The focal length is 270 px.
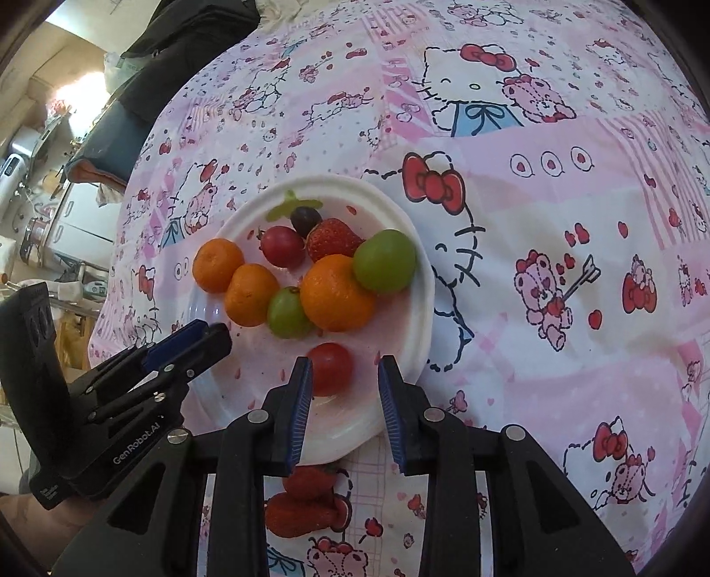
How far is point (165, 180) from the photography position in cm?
30.9

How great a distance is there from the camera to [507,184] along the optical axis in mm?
125

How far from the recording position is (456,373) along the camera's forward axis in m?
0.12

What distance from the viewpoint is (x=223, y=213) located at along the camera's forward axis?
0.23 m

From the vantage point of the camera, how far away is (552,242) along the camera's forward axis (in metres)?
0.11

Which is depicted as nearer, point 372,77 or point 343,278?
point 343,278

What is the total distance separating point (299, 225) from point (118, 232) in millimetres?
372

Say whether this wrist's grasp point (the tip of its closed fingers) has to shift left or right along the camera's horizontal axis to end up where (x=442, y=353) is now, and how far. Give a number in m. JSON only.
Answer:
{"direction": "right", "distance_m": 0.050}

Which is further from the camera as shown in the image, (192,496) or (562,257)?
(562,257)

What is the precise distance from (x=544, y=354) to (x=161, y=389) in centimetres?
19.8

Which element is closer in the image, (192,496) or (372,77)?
(192,496)

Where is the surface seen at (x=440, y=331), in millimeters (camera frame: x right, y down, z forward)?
(51, 19, 139)

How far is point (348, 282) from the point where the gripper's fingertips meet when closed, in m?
0.04

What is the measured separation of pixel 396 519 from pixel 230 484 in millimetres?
119

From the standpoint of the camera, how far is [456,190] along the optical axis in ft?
0.46

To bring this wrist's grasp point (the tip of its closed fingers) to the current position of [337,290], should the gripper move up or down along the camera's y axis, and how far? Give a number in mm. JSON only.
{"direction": "up", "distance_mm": 39}

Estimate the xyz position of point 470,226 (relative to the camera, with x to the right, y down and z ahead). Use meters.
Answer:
(0.070, -0.038, 0.138)

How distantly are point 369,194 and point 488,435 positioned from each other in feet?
0.47

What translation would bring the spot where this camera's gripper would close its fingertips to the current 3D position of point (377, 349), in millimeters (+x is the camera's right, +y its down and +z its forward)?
(19, -5, 28)

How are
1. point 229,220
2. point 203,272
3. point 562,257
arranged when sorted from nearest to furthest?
1. point 562,257
2. point 203,272
3. point 229,220

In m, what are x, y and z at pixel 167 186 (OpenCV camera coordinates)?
(-0.250, -0.154, 0.305)

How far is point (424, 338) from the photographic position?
0.13 m

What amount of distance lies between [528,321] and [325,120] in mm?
228

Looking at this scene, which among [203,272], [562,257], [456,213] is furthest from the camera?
[203,272]

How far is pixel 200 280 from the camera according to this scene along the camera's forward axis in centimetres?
19.1

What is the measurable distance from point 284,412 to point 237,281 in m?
0.11

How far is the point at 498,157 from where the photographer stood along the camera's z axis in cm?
12.9
